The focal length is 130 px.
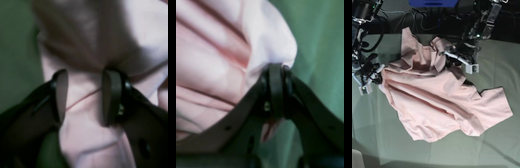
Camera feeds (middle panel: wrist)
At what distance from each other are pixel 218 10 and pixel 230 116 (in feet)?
0.42

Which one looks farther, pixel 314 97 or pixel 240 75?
pixel 240 75

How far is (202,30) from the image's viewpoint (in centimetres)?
15.6

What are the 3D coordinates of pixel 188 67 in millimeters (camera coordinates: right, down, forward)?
(-78, -18, 159)

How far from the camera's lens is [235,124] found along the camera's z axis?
0.06 metres

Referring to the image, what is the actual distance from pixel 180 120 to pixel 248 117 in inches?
5.16

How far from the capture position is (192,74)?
0.522ft

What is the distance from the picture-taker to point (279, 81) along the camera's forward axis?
9.6 centimetres

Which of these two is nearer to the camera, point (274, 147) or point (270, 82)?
point (270, 82)

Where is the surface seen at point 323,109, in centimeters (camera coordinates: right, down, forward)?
(3.4, 1.4, 6.5)

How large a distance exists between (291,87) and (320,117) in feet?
0.12

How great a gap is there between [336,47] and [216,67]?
0.453 ft

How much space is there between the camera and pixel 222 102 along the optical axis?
0.517 feet

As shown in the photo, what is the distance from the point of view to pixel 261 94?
9.0cm

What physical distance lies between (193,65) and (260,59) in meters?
0.08

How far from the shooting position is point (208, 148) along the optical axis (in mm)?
51

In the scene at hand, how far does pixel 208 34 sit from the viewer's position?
155 mm

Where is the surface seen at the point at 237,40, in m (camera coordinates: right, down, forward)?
(-0.024, -0.049, 0.150)

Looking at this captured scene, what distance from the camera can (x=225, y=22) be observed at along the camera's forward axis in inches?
5.96
